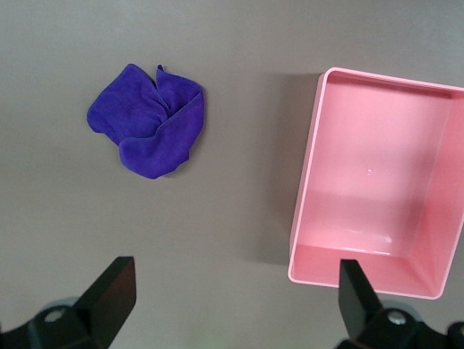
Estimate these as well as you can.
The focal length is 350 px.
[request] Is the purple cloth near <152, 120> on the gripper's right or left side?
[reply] left
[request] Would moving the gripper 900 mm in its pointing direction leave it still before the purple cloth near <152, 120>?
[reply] No.
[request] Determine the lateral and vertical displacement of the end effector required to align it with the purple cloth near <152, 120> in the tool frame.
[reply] Left: 160 mm, then up: 45 mm.
